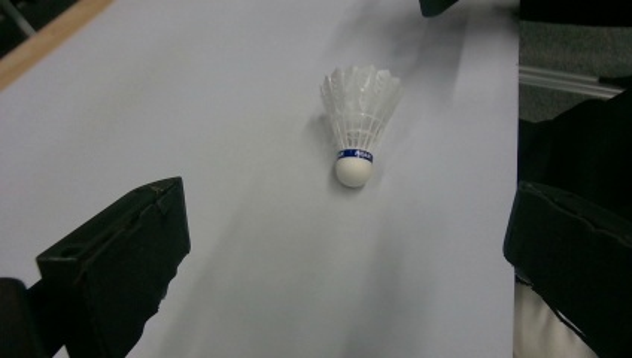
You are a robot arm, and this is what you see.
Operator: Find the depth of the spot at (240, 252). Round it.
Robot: It's roughly 22 cm from the lens.
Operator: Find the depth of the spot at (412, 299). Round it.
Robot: It's roughly 20 cm from the lens.
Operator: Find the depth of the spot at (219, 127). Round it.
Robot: It's roughly 28 cm from the lens.
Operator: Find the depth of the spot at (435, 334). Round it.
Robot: It's roughly 18 cm from the lens.
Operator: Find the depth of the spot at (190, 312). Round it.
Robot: It's roughly 20 cm from the lens.
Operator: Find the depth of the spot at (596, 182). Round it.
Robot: It's roughly 22 cm from the lens.
